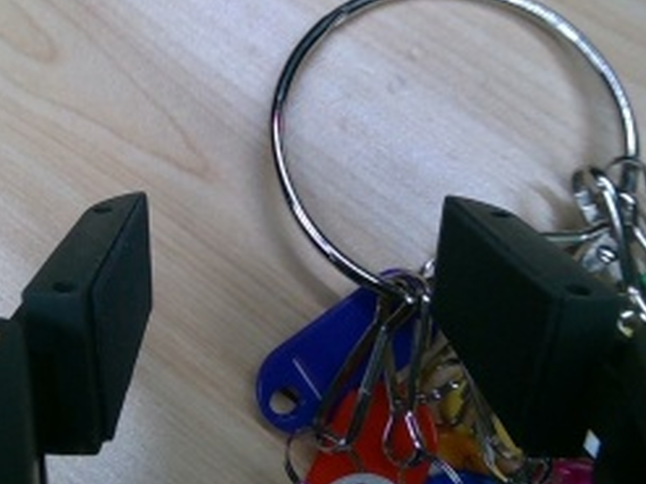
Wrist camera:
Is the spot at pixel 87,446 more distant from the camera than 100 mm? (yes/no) No.
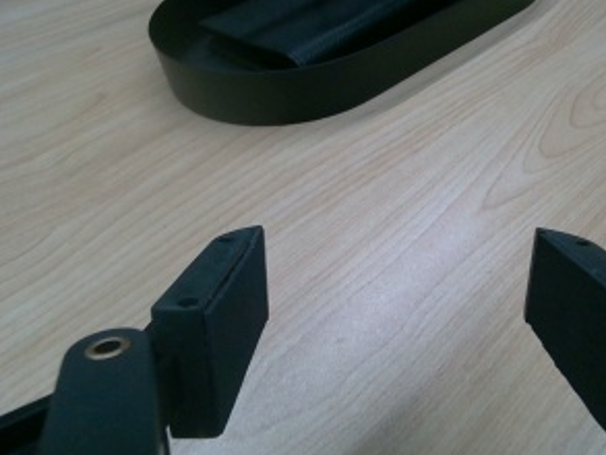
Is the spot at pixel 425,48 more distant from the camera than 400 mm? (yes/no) No.
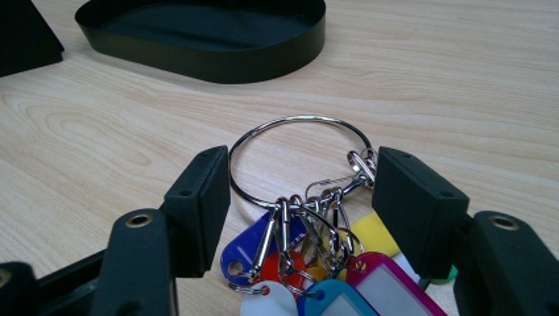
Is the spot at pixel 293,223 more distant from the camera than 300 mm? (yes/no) No.
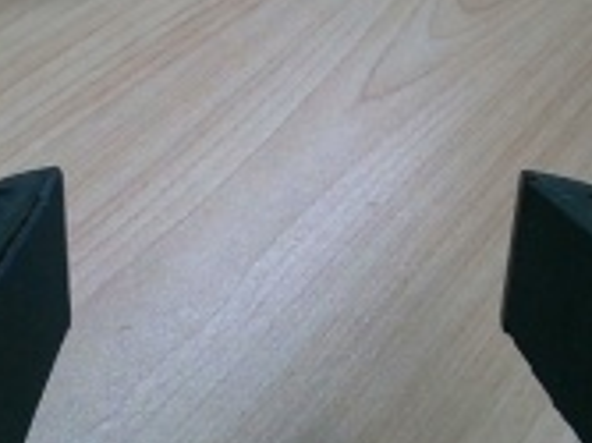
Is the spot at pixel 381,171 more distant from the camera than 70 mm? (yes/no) Yes.
